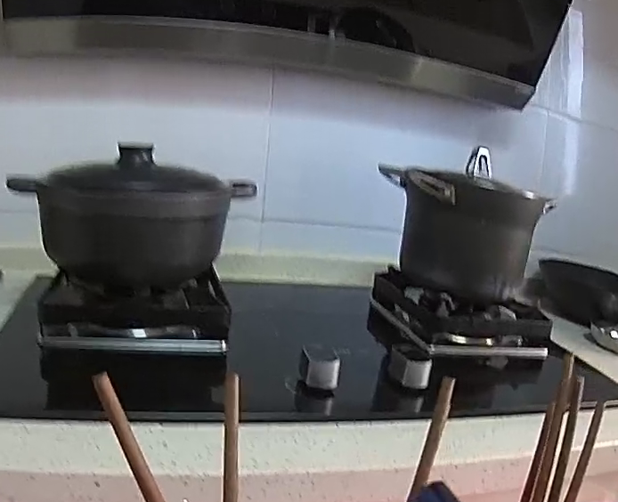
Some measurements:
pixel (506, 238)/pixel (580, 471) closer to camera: pixel (580, 471)
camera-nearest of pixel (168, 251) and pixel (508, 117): pixel (168, 251)
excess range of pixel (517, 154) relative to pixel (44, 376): 63.3 cm
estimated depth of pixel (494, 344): 71.6 cm
